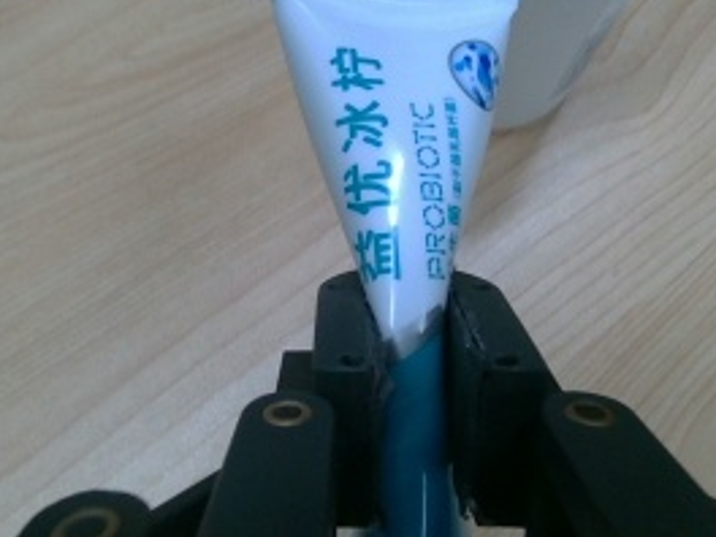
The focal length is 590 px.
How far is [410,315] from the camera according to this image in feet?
0.298

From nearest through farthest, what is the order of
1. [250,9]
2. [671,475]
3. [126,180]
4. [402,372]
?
[671,475] → [402,372] → [126,180] → [250,9]

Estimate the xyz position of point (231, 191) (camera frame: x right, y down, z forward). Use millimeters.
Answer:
(-44, -26, 203)

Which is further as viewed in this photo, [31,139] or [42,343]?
[31,139]

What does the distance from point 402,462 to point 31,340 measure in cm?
15.2

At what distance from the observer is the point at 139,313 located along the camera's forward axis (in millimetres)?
190

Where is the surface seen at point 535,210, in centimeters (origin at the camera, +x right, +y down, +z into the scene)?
(6.0, -1.9, 20.0)

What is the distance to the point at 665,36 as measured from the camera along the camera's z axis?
0.220m

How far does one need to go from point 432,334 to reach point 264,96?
0.148 metres

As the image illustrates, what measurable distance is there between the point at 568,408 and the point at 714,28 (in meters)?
0.210

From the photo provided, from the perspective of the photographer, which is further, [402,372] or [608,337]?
[608,337]

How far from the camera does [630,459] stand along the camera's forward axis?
0.063m

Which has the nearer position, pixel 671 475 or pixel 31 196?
pixel 671 475

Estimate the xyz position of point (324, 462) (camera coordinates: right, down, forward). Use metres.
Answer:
(-0.004, 0.021, 0.062)

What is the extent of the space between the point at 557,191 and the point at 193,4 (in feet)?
0.500

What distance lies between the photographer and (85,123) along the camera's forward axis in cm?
21.1

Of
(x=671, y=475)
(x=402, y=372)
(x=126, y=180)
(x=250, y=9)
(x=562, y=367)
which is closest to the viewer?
(x=671, y=475)

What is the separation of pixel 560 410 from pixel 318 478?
3.2 cm

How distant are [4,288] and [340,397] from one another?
0.164m

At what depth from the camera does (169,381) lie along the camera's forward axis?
183 millimetres

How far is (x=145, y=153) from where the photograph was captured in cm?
20.8

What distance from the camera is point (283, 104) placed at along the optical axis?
213mm

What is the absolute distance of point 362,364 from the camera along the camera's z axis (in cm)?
7.8
